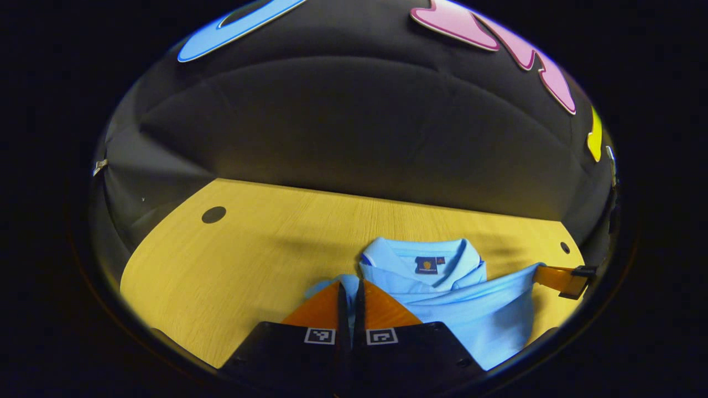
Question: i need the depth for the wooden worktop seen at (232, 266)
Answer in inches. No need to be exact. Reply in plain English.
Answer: The z-distance from the camera to the wooden worktop seen at (232, 266) is 7 in.

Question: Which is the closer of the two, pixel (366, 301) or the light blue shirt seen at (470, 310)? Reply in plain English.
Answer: Of pixel (366, 301) and the light blue shirt seen at (470, 310), the camera is closer to pixel (366, 301).

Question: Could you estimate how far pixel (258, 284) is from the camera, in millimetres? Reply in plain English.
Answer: Seen from the camera, pixel (258, 284) lies at a depth of 167 mm.

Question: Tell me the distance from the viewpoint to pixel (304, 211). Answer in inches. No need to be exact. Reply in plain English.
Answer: In camera coordinates, pixel (304, 211) has a depth of 11 in.

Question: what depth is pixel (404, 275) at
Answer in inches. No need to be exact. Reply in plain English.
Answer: The estimated depth of pixel (404, 275) from the camera is 7 in.

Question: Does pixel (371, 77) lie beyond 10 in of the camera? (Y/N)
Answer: N

